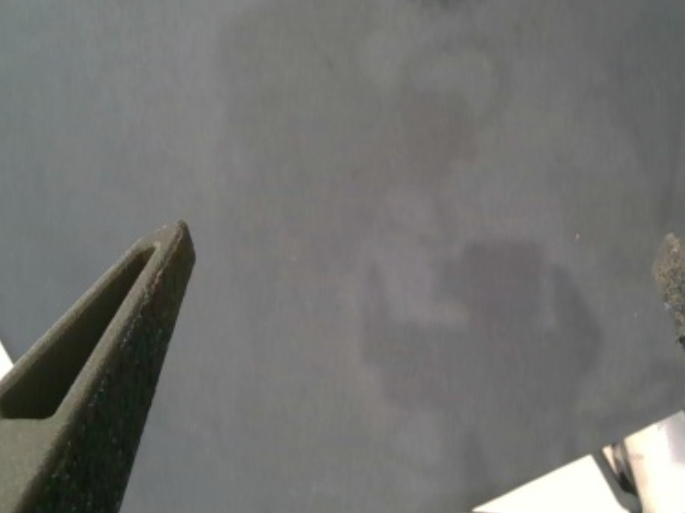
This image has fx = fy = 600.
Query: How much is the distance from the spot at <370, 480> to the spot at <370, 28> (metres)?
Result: 0.269 meters
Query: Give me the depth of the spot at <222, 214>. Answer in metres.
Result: 0.371 meters
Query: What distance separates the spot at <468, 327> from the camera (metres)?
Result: 0.346 meters
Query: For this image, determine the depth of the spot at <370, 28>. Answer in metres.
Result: 0.347 meters
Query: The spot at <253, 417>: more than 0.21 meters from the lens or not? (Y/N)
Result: Y
